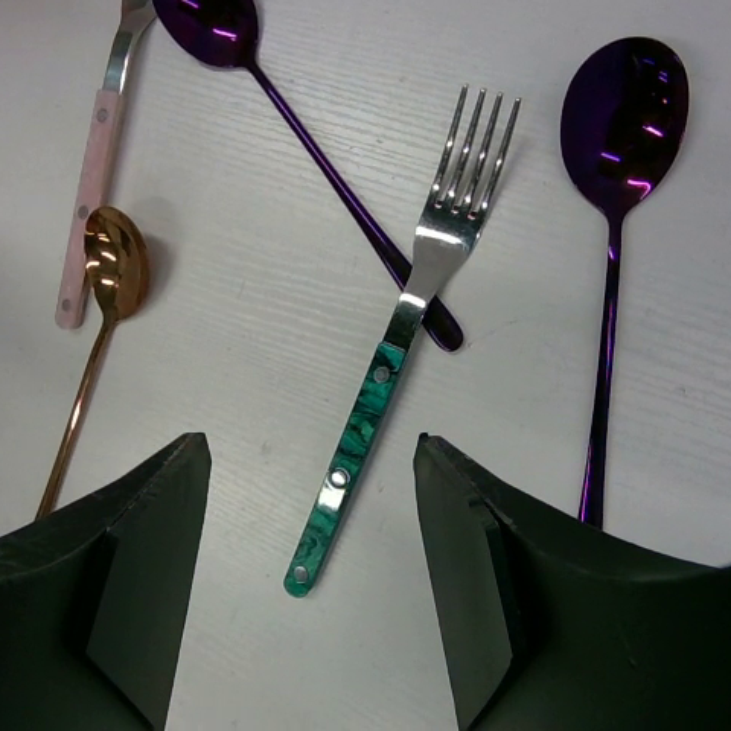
If the image is turned a quarter turn counterclockwise, does the copper spoon seen at column 119, row 270 end up lower or higher than the thin dark purple handle seen at column 440, row 323?
=> lower
Tap the copper spoon seen at column 119, row 270 on its left side, camera view. Does the copper spoon seen at column 119, row 270 end up farther or closer, relative to the thin dark purple handle seen at column 440, row 323?
=> closer
Would a small move of the gripper to the camera's left take it farther from the purple spoon seen at column 217, row 31?
=> no
Which direction should the teal-handled fork seen at column 451, row 227 be nudged, right or left, to bring it sideways toward the purple spoon seen at column 217, row 31 in the picture?
=> left
